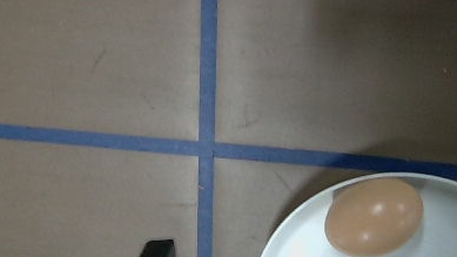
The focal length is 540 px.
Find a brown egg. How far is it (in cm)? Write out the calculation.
Pixel: (373, 218)
Edge pixels: (327, 217), (422, 217)
Size in the image = 422 − 327 = 95 px
Real size ≈ 5.3 cm
Depth = focal length × real size / size in the image = 540 × 5.3 / 95 = 30.1 cm
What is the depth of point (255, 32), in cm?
31.8
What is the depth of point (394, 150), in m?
0.33
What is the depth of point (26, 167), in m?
0.35
